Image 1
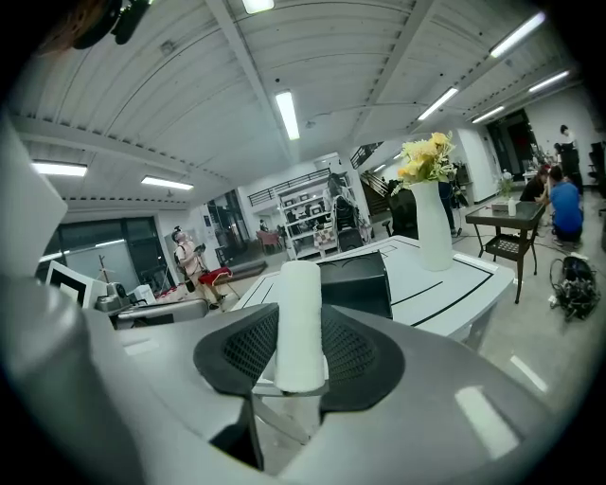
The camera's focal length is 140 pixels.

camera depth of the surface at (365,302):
0.3 m
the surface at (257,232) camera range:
4.7 m
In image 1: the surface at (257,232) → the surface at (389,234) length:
4.0 m
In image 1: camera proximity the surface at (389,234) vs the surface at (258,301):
the surface at (258,301)
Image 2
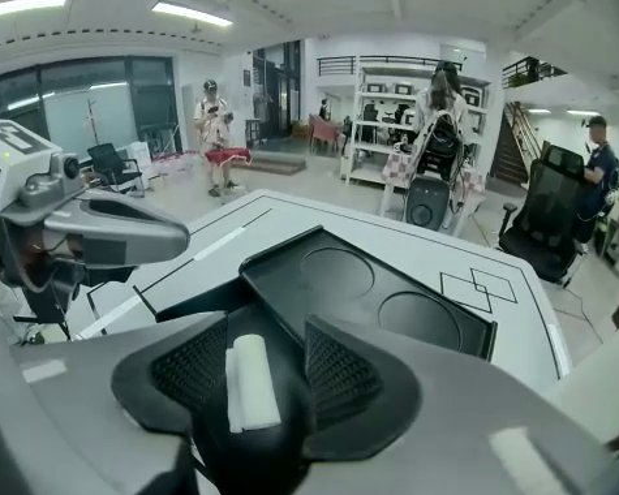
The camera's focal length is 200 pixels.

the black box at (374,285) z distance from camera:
0.2 m
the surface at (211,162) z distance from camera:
2.0 m
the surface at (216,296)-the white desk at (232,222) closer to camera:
the surface at (216,296)
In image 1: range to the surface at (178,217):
3.7 m
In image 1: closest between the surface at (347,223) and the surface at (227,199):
the surface at (347,223)
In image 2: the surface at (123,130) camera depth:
2.2 m
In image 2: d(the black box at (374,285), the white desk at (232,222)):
0.4 m
